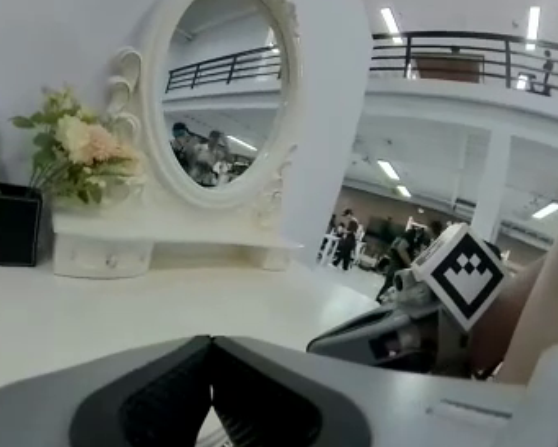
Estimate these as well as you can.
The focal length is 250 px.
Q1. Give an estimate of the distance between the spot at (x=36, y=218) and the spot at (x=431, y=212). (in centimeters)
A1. As the crow flies, the spot at (x=36, y=218) to the spot at (x=431, y=212) is 600.6 cm.

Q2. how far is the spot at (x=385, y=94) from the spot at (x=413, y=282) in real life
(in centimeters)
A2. The straight-line distance between the spot at (x=413, y=282) and the spot at (x=385, y=94) is 318.9 cm.

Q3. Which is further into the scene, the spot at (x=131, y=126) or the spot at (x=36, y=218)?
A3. Checking the spot at (x=131, y=126) against the spot at (x=36, y=218), the farther from the camera turns out to be the spot at (x=131, y=126).

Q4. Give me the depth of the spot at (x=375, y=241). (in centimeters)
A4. Looking through the camera, the spot at (x=375, y=241) is about 515.2 cm away.

